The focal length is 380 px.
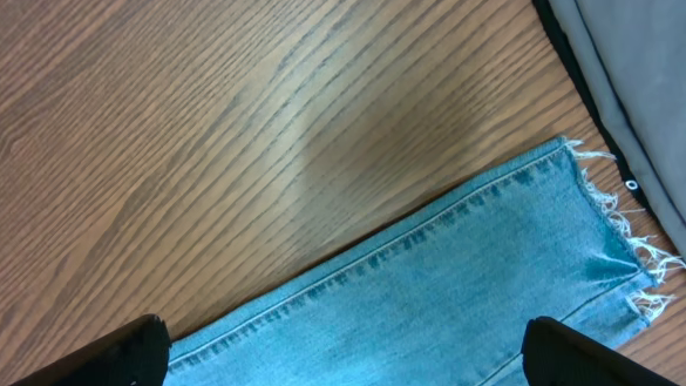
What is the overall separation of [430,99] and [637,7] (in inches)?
5.18

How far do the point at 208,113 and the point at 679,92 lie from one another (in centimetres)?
30.6

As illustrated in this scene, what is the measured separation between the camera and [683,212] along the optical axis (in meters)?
0.255

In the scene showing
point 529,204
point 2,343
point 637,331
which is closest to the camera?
point 529,204

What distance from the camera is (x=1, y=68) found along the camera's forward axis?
26.6 cm

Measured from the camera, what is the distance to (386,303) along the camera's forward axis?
0.960 ft

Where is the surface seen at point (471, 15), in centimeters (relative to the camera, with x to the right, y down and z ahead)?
(8.2, -11.3, 24.1)

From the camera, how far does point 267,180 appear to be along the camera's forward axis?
0.275m

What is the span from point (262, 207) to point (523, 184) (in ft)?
0.615

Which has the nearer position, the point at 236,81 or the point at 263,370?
the point at 236,81

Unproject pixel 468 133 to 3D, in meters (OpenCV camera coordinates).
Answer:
(0.086, -0.041, 0.259)

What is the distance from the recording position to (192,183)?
0.915 ft

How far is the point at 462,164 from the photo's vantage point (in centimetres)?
26.5

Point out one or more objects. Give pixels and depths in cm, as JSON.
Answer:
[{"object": "frayed hem", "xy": [624, 251], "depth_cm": 27.3}, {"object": "grey cloth", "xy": [666, 93], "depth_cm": 23.6}]

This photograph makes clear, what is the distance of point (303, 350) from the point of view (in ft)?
1.005

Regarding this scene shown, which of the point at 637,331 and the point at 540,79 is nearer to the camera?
the point at 540,79

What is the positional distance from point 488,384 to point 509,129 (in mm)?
206

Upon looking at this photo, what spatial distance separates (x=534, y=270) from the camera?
280 mm
